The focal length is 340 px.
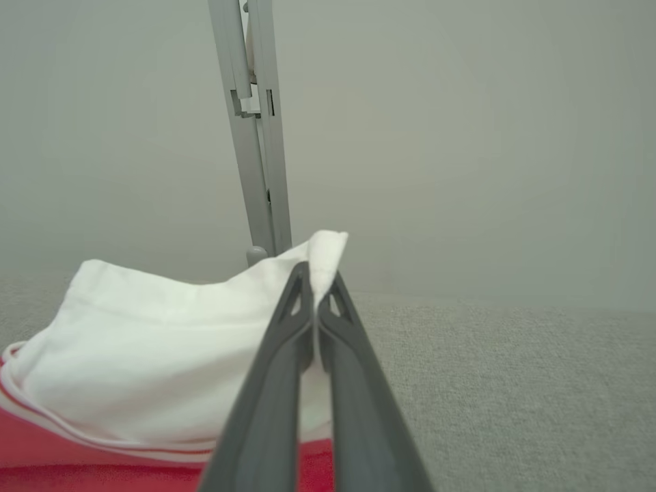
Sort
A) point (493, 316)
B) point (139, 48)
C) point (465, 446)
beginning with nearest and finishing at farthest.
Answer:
point (465, 446) < point (493, 316) < point (139, 48)

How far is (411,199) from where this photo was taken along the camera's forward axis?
20.45 inches

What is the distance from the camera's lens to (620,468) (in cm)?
17.7

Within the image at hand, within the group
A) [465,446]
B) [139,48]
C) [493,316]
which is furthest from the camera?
[139,48]

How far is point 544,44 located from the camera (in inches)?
15.94

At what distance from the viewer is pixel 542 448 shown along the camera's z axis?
187mm

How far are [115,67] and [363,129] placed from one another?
0.371 meters

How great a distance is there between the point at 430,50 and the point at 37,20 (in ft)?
1.799

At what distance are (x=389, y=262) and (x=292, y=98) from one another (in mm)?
304

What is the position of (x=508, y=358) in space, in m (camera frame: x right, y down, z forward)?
(0.126, 0.079, 0.244)

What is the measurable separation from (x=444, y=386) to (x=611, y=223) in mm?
448

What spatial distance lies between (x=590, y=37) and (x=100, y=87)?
65.1 centimetres

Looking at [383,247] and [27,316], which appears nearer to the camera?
[27,316]

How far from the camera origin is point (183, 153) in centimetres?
51.9

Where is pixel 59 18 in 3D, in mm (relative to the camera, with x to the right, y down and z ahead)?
(-380, -323, 431)

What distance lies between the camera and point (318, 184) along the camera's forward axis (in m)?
0.526

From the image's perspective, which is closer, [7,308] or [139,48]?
[7,308]

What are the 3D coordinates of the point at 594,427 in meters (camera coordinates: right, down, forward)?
(0.152, 0.104, 0.198)

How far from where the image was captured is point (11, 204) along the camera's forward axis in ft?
1.961

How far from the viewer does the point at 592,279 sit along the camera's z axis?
54.4 cm

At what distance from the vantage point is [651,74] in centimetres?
40.6

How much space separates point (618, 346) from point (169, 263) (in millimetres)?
645
